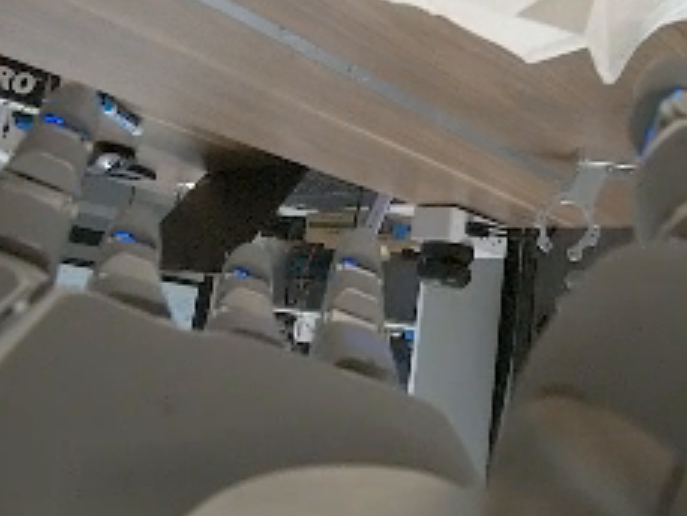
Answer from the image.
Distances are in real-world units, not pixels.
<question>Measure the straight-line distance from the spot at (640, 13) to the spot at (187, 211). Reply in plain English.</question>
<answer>Approximately 0.910 metres.</answer>
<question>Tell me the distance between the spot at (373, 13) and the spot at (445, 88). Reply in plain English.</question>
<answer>I get 0.115 metres.</answer>
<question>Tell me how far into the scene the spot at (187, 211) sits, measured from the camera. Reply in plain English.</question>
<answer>1.108 metres from the camera.</answer>
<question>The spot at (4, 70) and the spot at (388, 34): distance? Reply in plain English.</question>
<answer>approx 0.503 metres</answer>
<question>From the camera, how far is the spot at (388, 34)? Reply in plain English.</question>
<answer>It's roughly 0.413 metres from the lens.</answer>
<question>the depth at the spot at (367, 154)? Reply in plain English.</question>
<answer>It's 0.705 metres away.</answer>
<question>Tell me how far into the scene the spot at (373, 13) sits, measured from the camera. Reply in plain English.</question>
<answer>I'd say 0.391 metres.</answer>
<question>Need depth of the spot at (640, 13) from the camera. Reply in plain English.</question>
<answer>Its depth is about 0.286 metres.</answer>
